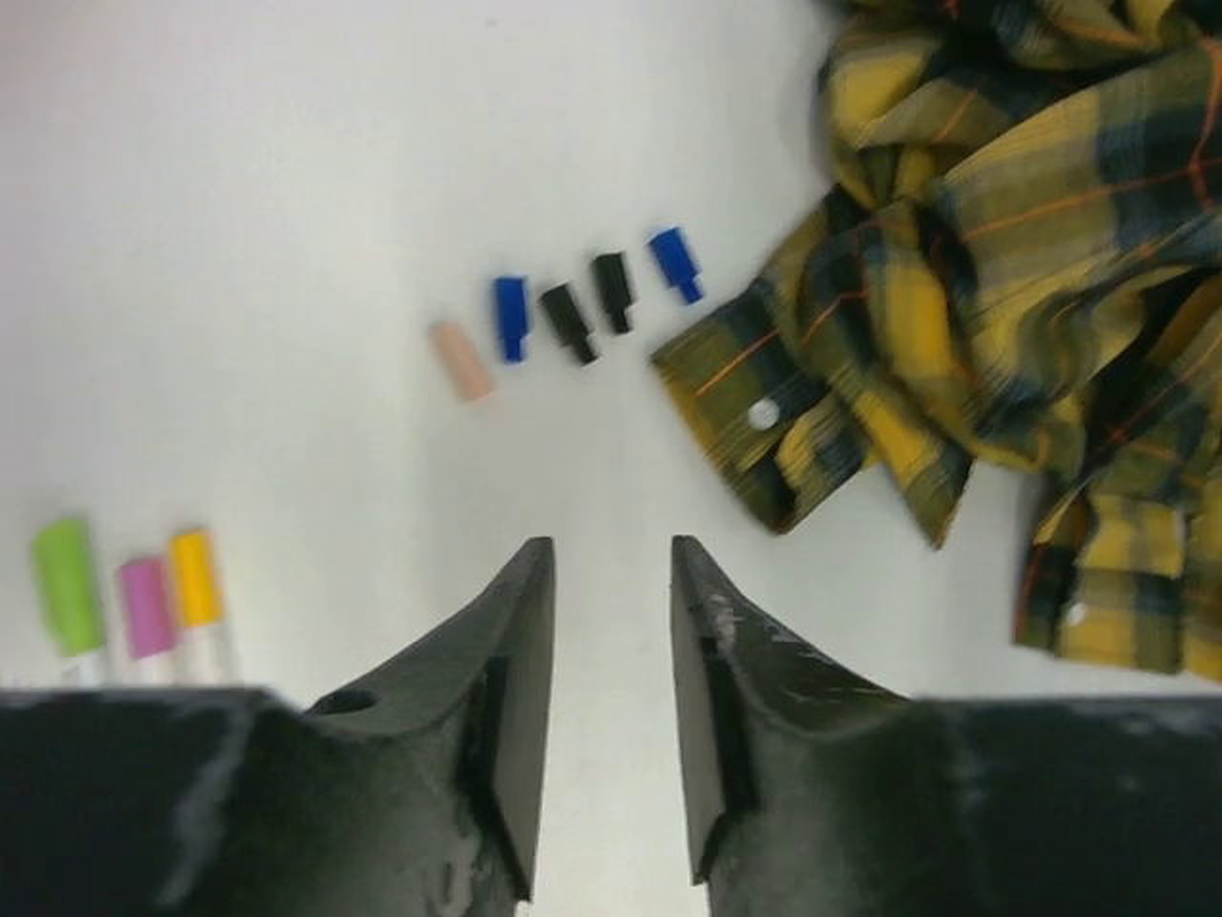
Operator: The blue cap located at 669,247 and the green cap located at 62,553: distance? Reply in plain English.
Robot: Around 25.0 cm.
Operator: How far is the yellow cap located at 188,549 from where the picture was taken? Reply in plain English.
Robot: Its depth is about 24.4 cm.
Operator: From the camera's point of view, which is nearer: the yellow-and-navy plaid cloth or the pink cap located at 142,577? Reply in plain English.
Robot: The pink cap is nearer.
Operator: Figure out the length of the green cap located at 62,553. Reply in plain English.
Robot: Roughly 4.2 cm at its longest.
